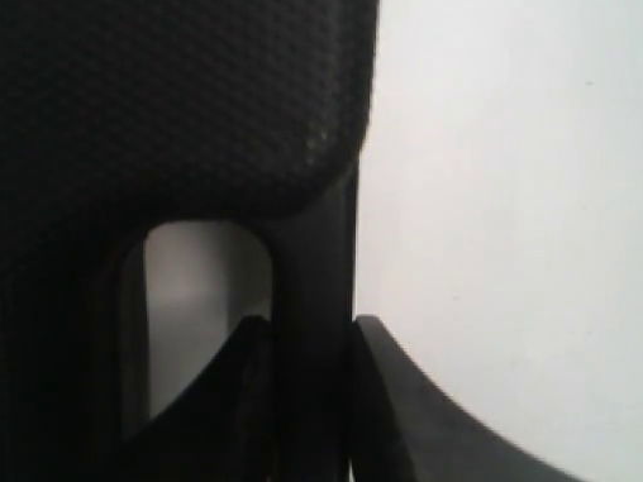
Camera-to-spot at pixel [529, 334] range, in millimetres? Just the number. Answer: 154
Distance of the spot at pixel [98, 137] from the lens, in millimetres? Just the number. Answer: 75
Kindly provide the distance between the spot at pixel [625, 104] and the spot at pixel [529, 334]. (Unit: millimetres) Just the number. Answer: 57
Tell me the distance from the camera to the spot at pixel [595, 63]. (Unit: millimetres) Just the number. Answer: 137
Say how far the spot at pixel [427, 459] is from the spot at pixel [251, 146]. (Unit: millimetres) Just the number. Answer: 42
